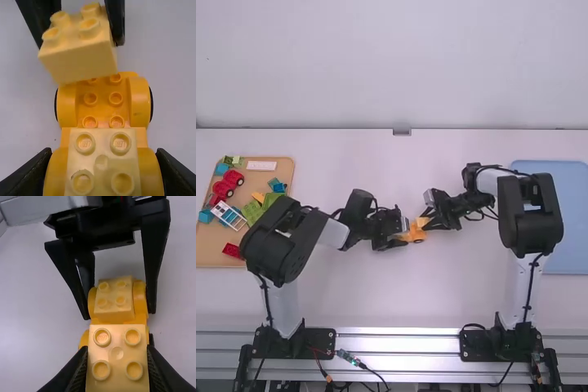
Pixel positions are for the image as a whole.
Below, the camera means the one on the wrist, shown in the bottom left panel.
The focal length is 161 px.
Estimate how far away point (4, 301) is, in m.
0.21
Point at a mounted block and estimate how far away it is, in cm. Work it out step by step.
Location: (113, 298)
Endpoints: (95, 300), (132, 299)
Size in pixels = √((132 − 95)² + (300 − 299)²) = 37 px
Actual size ≈ 2.9 cm
Distance = focal length × actual size / size in pixels = 161 × 2.9 / 37 = 12.6 cm
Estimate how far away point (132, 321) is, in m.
0.12
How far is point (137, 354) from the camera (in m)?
0.09
